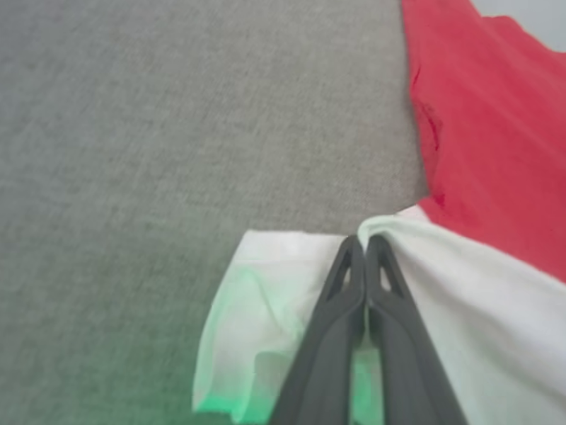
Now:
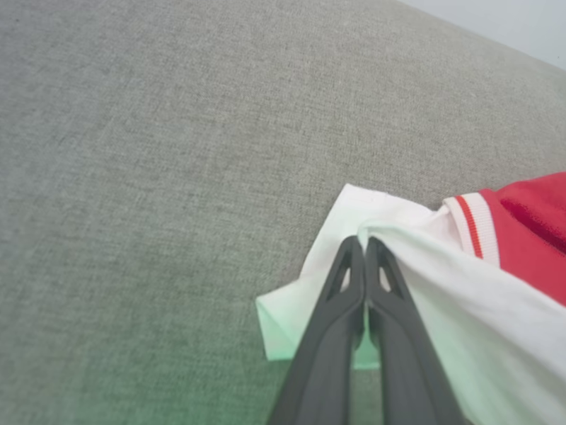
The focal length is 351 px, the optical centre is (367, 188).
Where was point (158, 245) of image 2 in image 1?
[69, 271]
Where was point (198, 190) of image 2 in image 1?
[124, 203]
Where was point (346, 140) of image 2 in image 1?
[308, 141]
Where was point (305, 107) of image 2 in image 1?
[262, 103]
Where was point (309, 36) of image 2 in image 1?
[275, 23]
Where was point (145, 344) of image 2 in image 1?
[45, 393]
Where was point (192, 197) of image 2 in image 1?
[116, 212]
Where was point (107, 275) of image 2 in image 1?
[4, 309]
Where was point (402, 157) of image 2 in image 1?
[372, 159]
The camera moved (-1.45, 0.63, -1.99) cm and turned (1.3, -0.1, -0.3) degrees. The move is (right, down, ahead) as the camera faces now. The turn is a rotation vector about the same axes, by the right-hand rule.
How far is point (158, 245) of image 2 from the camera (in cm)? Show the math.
In image 1: (69, 271)
Lens distortion: too large to triangulate
Depth by eye ~ 11.7 cm
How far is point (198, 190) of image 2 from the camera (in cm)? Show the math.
In image 1: (124, 203)
Lens distortion: small
Corrected for the turn = (124, 203) rotated by (-1.3, 0.1, 0.3) degrees = (125, 210)
Disparity in x = 125 - 198 = -73 px
Pixels from centre = 125 - 367 = -242 px
Depth = (focal length * move right - pixels from centre * move ahead) / disparity = (351 * (-1.45) - (-242) * (-1.99)) / (-73) = (-508.95 - 481.58) / (-73) = -990.53 / (-73) = 13.6 cm
